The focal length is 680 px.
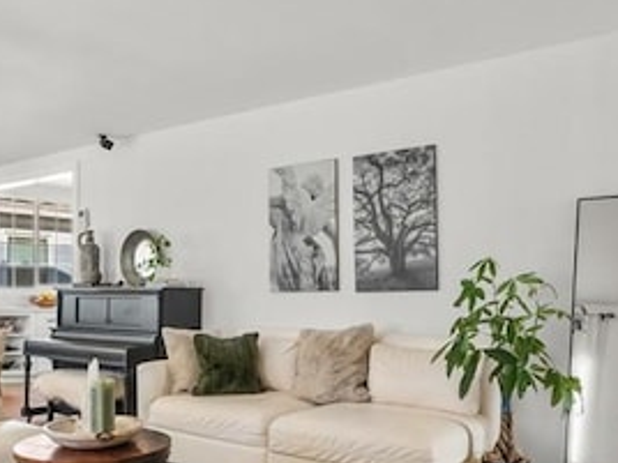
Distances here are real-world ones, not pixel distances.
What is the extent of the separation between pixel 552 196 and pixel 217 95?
97.2 inches

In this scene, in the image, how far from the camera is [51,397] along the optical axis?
17.0 feet

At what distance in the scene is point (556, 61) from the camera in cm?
403

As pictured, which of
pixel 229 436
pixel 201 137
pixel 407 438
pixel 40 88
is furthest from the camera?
pixel 201 137

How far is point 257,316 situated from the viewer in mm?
5350

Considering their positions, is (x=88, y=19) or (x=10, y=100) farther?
(x=10, y=100)

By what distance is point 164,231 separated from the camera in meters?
6.01

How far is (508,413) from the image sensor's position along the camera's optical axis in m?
3.54

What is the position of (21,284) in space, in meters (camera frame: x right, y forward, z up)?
(-3.56, 8.30, -0.67)

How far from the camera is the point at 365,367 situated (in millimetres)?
4155

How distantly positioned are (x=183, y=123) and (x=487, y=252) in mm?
2931

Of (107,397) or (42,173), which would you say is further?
(42,173)

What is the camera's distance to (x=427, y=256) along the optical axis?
14.6 ft

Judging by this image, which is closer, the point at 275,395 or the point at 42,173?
the point at 275,395

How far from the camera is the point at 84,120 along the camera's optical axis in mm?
5709

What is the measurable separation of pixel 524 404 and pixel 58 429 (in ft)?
8.68

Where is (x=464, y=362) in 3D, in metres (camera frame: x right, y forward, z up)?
(0.81, 3.53, -0.69)

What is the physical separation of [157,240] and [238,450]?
7.97 feet

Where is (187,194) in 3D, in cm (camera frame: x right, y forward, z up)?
(-105, 588, 31)

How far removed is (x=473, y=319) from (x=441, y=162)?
4.09 ft

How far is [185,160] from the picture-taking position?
5894mm

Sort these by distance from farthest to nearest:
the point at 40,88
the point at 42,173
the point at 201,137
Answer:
the point at 42,173, the point at 201,137, the point at 40,88

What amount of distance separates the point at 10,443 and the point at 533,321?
289 centimetres
